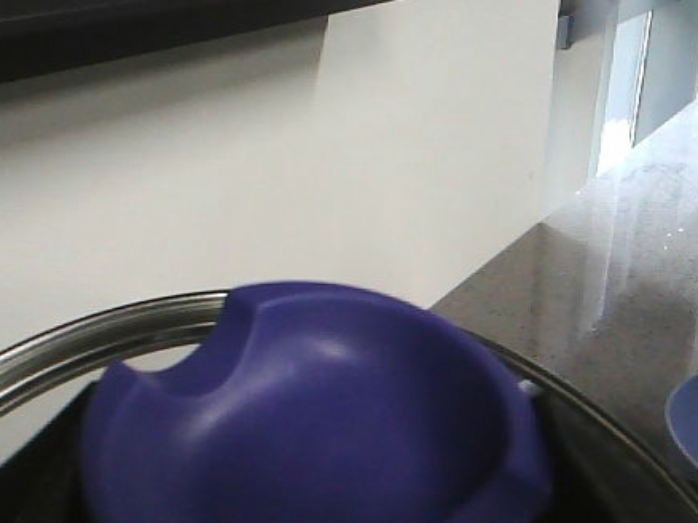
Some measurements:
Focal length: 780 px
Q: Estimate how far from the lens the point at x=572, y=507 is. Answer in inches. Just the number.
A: 4.1
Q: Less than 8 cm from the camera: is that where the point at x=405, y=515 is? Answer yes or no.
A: no
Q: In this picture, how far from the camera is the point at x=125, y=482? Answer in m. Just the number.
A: 0.094
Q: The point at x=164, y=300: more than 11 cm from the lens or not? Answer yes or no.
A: yes
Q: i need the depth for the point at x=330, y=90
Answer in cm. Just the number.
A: 51.8
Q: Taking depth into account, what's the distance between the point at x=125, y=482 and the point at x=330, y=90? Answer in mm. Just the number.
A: 447
